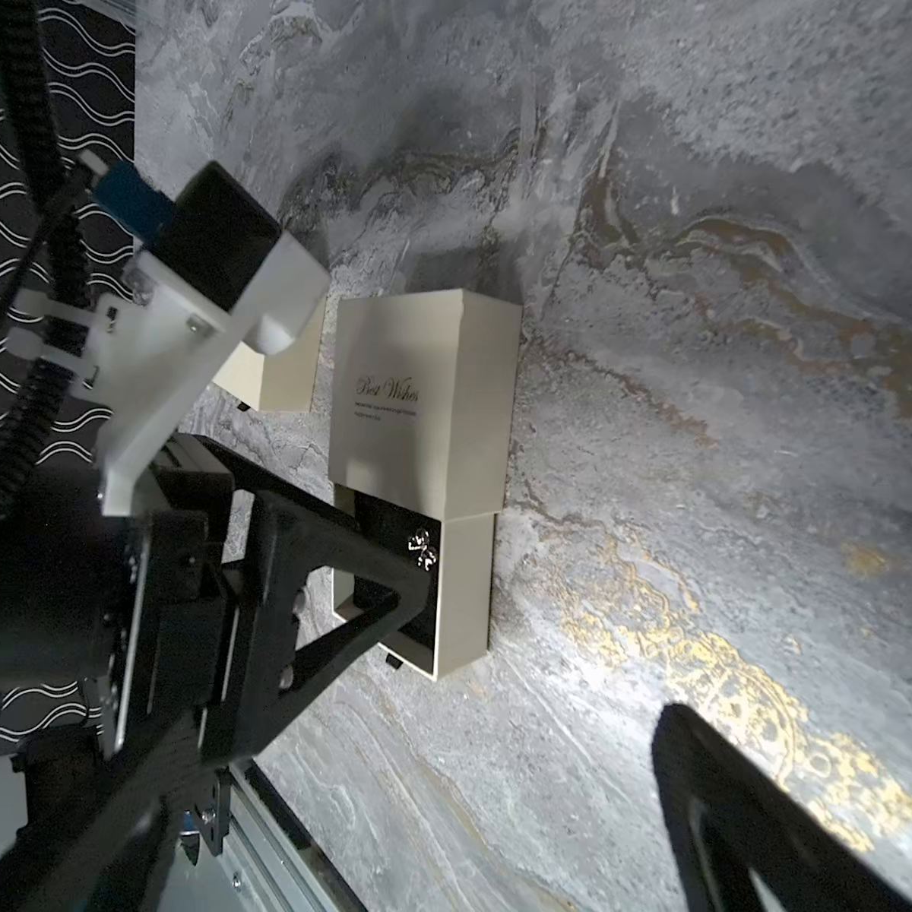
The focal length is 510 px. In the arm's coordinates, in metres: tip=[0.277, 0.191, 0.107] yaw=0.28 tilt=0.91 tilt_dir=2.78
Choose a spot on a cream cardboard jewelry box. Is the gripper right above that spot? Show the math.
Cream cardboard jewelry box: at (423, 349)
Spot straight below the gripper: (656, 621)
Offset right in the picture ≈ -0.072 m
Offset up in the picture ≈ 0.087 m
Picture right, in the arm's axes = (cos(yaw), sin(yaw)) = (cos(0.28), sin(0.28)) = (0.961, 0.276)
Picture up, in the arm's axes = (-sin(yaw), cos(yaw)) = (-0.276, 0.961)
Move = offset right × picture right + offset up × picture up = -0.072 × (0.961, 0.276) + 0.087 × (-0.276, 0.961) = (-0.093, 0.064) m
Target = tip + move = (0.277, 0.191) + (-0.093, 0.064) = (0.184, 0.255) m
Distance to move = √((-0.093)² + 0.064²) = 0.113 m
Lined up (within 0.02 m)? 0.113 ≥ 0.02, so no
